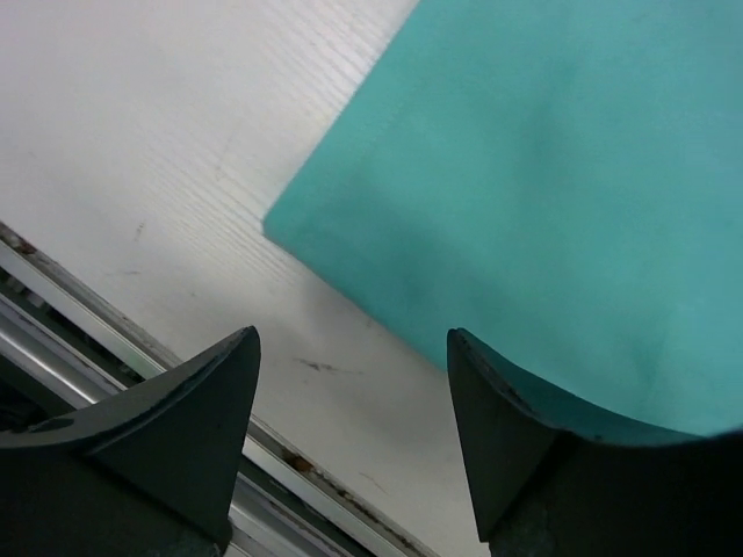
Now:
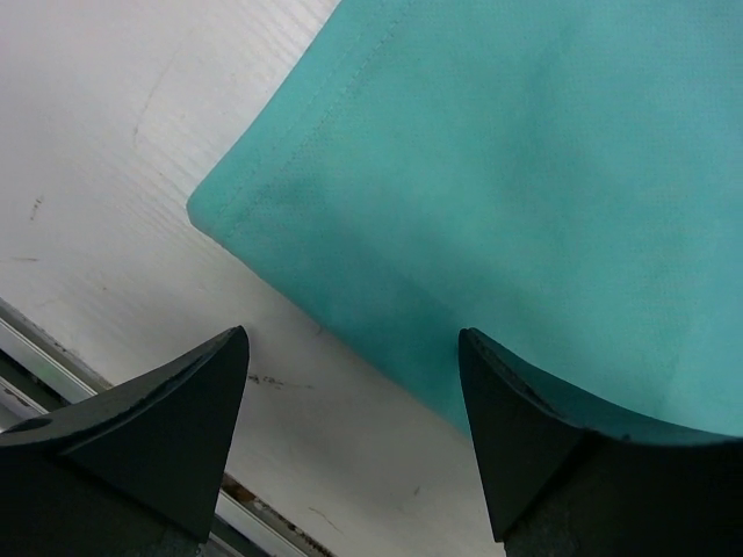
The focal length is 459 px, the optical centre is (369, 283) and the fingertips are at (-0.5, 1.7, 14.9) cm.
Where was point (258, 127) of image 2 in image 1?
[316, 159]
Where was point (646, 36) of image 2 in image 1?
[632, 75]
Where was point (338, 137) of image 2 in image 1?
[379, 163]
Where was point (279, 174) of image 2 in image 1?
[333, 195]
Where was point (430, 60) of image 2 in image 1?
[454, 99]
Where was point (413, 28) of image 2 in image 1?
[440, 74]
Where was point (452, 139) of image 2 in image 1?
[472, 162]
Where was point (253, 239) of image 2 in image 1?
[315, 248]
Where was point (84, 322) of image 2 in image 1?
[176, 322]
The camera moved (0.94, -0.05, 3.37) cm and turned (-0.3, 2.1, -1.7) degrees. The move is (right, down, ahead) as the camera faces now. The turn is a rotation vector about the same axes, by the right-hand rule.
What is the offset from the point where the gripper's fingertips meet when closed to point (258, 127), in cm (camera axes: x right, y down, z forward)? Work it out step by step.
Match in image 1: (316, 159)
Lens distortion: small
Without the rotation = (316, 159) rotated by (0.3, -2.1, 1.7) degrees = (303, 154)
Shift in x = 303 − 258 = 45 px
Pixels from centre = 303 − 369 = -66 px
Depth = (focal length × move right − pixels from centre × move ahead) ÷ shift = (459 × 0.94 − (-66) × 3.37) ÷ 45 = (431.46 − (-222.42)) ÷ 45 = 653.88 ÷ 45 = 14.5 cm
Right of the camera = (x − centre x) × depth ÷ focal length = (258 − 369) × 14.5 ÷ 459 = -3.5 cm
Down from the camera = (y − centre y) × depth ÷ focal length = (127 − 283) × 14.5 ÷ 459 = -4.9 cm
Offset = (right, down, depth) − fingertips = (-3.5, -4.9, 14.5) − (-0.5, 1.7, 14.9) = (-3.0, -6.6, -0.4) cm
Would the fingertips close on that exact spot? no
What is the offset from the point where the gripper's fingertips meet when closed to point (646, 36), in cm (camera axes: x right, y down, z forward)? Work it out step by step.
Match in image 1: (632, 75)
Lens distortion: small
Without the rotation = (632, 75) rotated by (0.3, -2.1, 1.7) degrees = (617, 84)
Shift in y = 84 − 36 = 48 px
Pixels from centre = 84 − 283 = -199 px
Depth = (focal length × move down − pixels from centre × move ahead) ÷ shift = (459 × (-0.05) − (-199) × 3.37) ÷ 48 = (-22.95 − (-670.63)) ÷ 48 = 647.68 ÷ 48 = 13.5 cm
Right of the camera ≈ 8.3 cm
Down from the camera ≈ -7.4 cm
Offset = (right, down, depth) − fingertips = (8.3, -7.4, 13.5) − (-0.5, 1.7, 14.9) = (8.8, -9.1, -1.4) cm
Would the fingertips close on that exact spot? no
